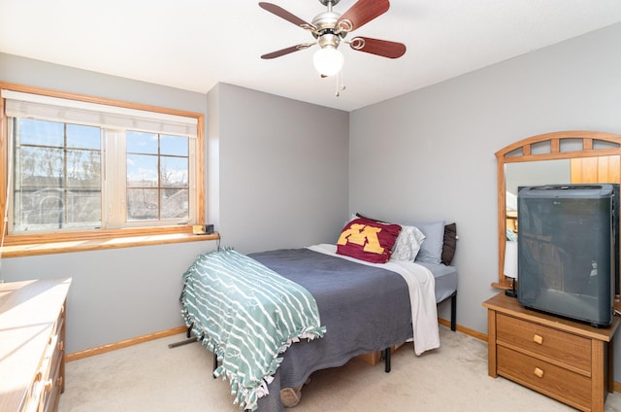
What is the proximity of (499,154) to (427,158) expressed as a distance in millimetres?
738

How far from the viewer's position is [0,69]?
2416mm

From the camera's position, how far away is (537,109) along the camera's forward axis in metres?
2.44

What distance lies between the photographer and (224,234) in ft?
10.3

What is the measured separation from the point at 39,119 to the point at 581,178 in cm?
429

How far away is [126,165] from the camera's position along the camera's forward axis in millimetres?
3047

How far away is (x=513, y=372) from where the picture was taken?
6.96 feet

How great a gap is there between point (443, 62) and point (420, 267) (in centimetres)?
179

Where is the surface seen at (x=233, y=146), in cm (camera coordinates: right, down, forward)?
(-81, -62, 316)

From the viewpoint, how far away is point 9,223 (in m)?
2.50

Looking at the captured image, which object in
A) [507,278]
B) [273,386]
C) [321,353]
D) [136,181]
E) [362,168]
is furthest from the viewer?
[362,168]

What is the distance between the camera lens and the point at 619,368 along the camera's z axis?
2.06 meters

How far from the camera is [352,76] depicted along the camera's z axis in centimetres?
289

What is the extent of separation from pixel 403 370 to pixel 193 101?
10.7 ft

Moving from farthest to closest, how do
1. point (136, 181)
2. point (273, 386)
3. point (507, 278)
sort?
1. point (136, 181)
2. point (507, 278)
3. point (273, 386)

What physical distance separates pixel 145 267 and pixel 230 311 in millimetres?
1424

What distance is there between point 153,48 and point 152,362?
2.49 metres

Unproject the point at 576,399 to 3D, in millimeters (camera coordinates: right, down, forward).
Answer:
(1615, 1174, 1838)

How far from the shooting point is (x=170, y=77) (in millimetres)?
2924

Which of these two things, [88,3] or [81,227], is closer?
[88,3]

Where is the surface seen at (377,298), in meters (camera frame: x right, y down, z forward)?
(0.49, 0.67, 2.20)

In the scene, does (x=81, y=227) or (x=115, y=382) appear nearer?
(x=115, y=382)
